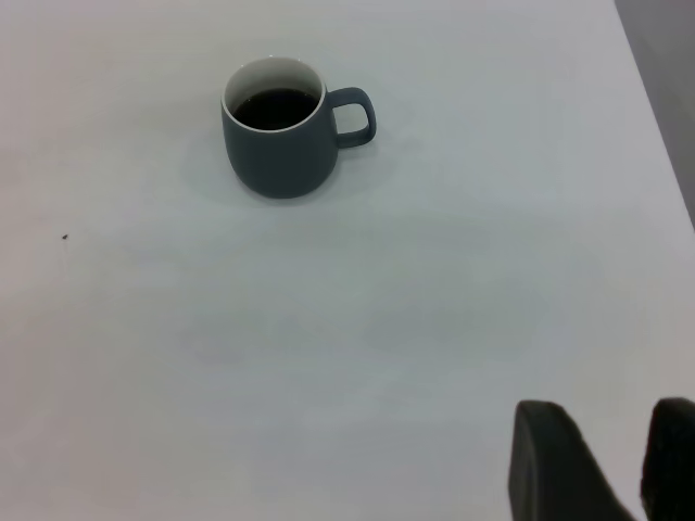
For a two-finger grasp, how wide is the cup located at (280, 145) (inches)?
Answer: My estimate is 4.0 in.
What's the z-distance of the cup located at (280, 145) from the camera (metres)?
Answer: The camera is 0.515 m from the cup located at (280, 145).
